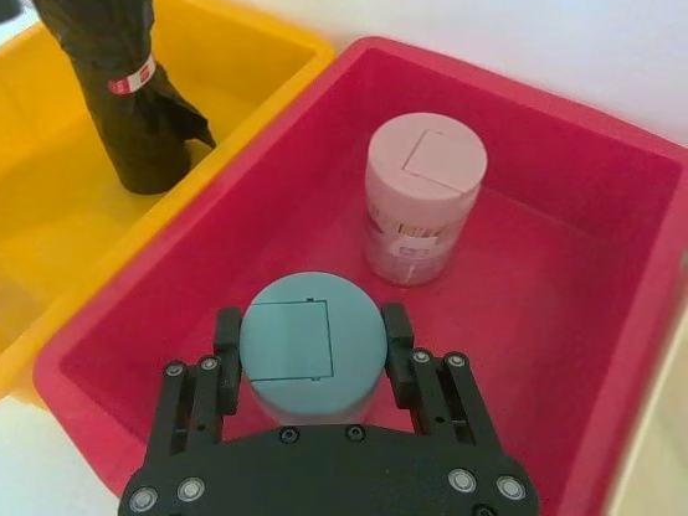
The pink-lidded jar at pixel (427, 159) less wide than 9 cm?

yes

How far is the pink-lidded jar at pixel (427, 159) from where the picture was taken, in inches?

The pink-lidded jar at pixel (427, 159) sits about 8.0 in away.

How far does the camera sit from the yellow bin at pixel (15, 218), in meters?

Somewhere near 0.300 m.

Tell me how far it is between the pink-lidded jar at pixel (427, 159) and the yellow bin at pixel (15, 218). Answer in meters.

approx 0.249 m

